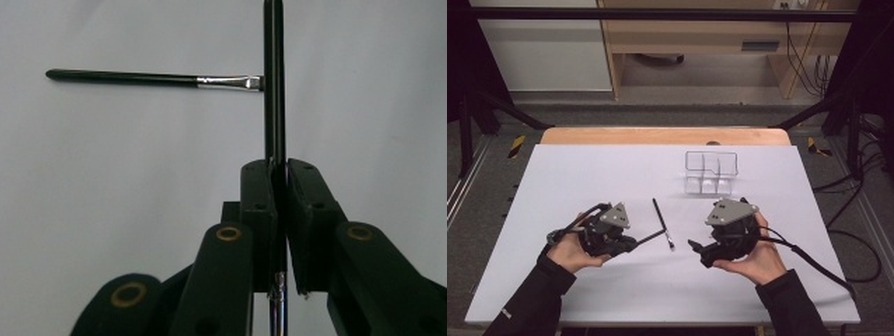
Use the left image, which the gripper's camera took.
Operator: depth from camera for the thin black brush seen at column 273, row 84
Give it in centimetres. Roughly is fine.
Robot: 9 cm.
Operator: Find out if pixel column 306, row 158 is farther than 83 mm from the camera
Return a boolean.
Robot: True
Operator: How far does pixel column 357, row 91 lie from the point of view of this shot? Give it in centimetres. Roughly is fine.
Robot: It's 20 cm away.
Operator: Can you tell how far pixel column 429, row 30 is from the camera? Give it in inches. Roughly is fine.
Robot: Depth: 8 in.
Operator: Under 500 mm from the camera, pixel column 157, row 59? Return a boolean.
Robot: True
